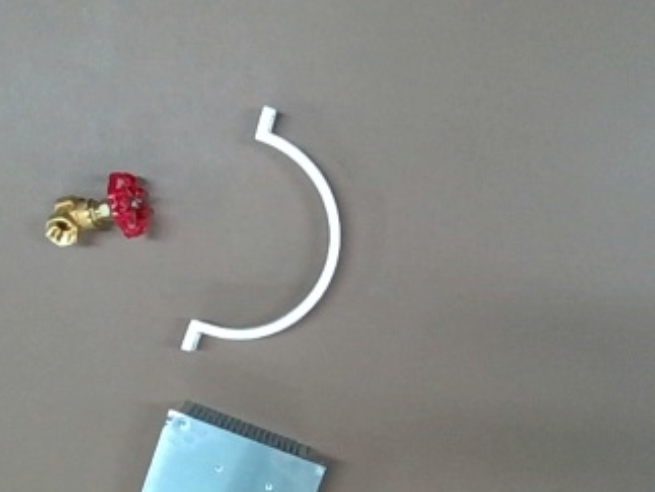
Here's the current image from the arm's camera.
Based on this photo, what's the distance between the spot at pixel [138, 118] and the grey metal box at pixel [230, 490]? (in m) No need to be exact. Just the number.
0.30
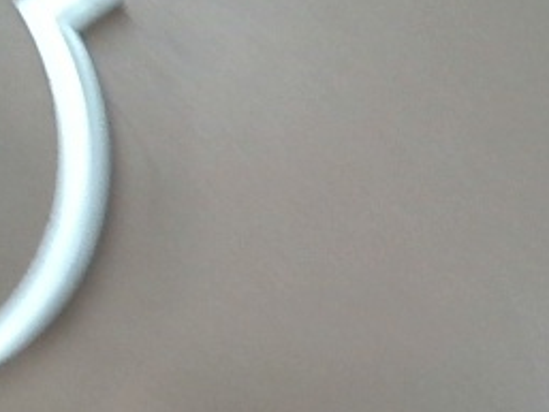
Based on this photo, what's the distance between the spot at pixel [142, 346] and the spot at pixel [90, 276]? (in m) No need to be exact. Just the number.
0.03
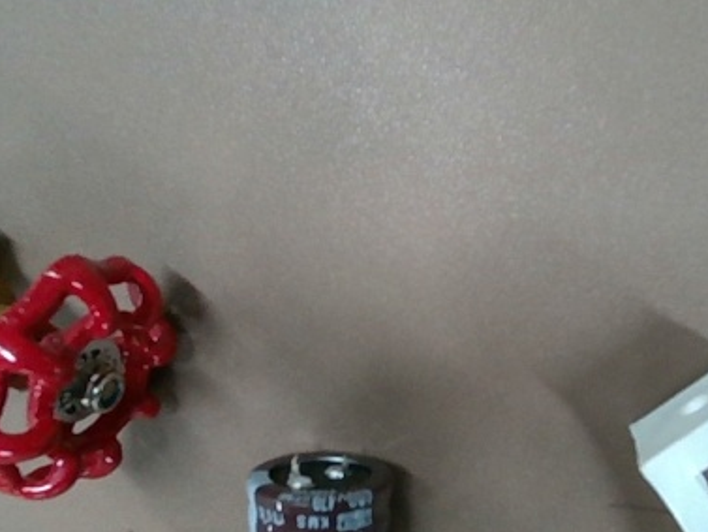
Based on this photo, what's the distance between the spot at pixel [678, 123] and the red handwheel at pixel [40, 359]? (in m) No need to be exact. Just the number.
0.13
